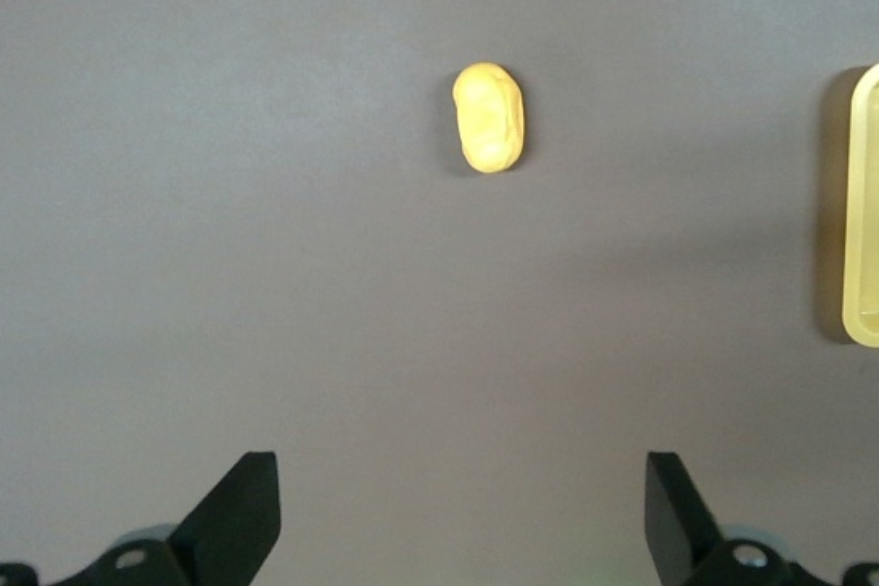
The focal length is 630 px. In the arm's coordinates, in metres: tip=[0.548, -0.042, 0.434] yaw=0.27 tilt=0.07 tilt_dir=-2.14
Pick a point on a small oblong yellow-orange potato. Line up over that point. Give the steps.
Small oblong yellow-orange potato: at (488, 97)
Spot straight below the gripper: (514, 262)
Error right in the picture ≈ -0.016 m
Error up in the picture ≈ 0.146 m
Picture right, in the arm's axes = (cos(yaw), sin(yaw)) = (cos(0.27), sin(0.27)) = (0.964, 0.267)
Picture up, in the arm's axes = (-sin(yaw), cos(yaw)) = (-0.267, 0.964)
Move = error right * picture right + error up * picture up = -0.016 * (0.964, 0.267) + 0.146 * (-0.267, 0.964) = (-0.054, 0.136) m
New position = tip + move = (0.548, -0.042) + (-0.054, 0.136) = (0.494, 0.094) m
Length of the move = sqrt((-0.054)^2 + 0.136^2) = 0.146 m
Already lined up (within 0.02 m)? 0.146 >= 0.02, so no
